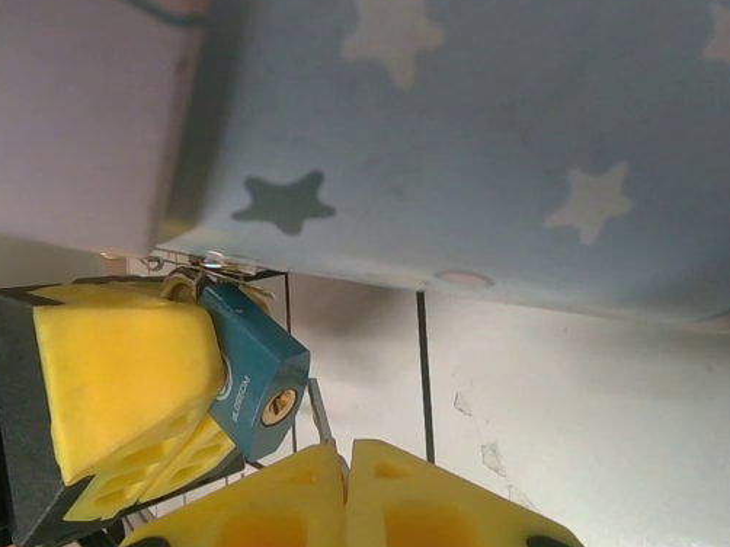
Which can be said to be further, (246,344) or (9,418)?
(9,418)

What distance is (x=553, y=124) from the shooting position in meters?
0.055

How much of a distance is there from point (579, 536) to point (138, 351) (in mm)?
109

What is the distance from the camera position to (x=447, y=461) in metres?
0.178

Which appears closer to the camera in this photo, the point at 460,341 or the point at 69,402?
the point at 69,402

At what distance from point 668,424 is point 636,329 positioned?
20 mm

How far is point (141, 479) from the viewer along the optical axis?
0.416 ft

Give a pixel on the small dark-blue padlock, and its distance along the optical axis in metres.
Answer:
[243,371], 0.104 metres

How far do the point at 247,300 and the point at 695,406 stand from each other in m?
0.090

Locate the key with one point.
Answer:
(323, 419)

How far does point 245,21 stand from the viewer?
49mm

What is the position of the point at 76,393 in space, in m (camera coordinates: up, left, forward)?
(-0.023, 0.055, 0.106)

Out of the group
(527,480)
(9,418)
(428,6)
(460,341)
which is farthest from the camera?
(460,341)

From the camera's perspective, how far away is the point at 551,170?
0.058 meters

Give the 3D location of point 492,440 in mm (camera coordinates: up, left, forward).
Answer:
(-46, -35, 162)

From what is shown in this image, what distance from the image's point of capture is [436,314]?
0.180 metres

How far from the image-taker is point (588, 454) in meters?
0.136

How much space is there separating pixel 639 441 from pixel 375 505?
0.080m

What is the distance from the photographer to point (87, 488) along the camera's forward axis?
0.116 meters
